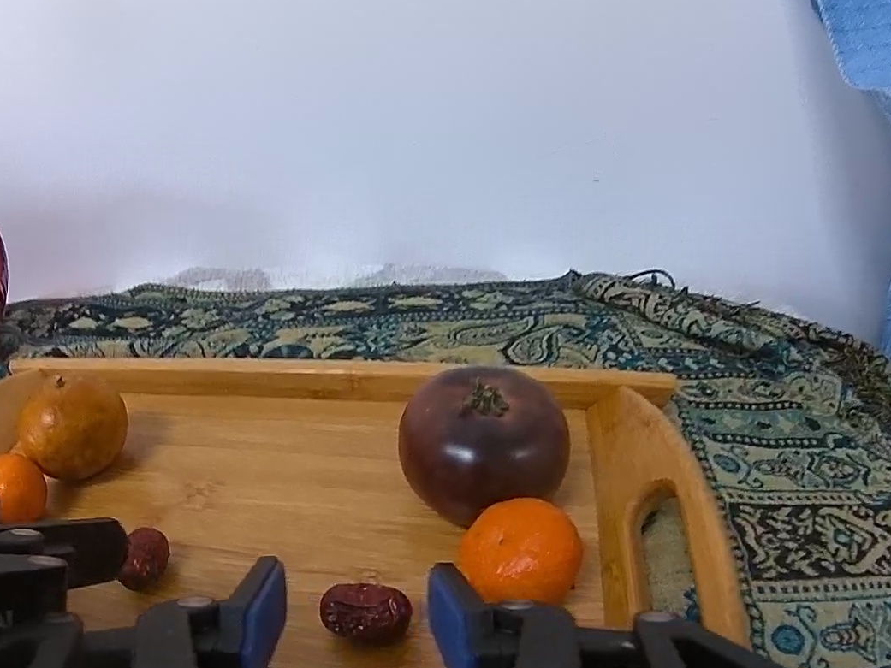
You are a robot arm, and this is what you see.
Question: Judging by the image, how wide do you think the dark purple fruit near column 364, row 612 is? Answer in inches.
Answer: 0.8 in

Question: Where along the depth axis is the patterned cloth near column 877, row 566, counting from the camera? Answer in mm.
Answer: 195 mm

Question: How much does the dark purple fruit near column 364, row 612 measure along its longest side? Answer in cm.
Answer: 2.8 cm

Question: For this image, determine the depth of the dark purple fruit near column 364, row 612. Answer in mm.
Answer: 191 mm

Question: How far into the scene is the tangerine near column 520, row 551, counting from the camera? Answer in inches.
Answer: 7.4 in

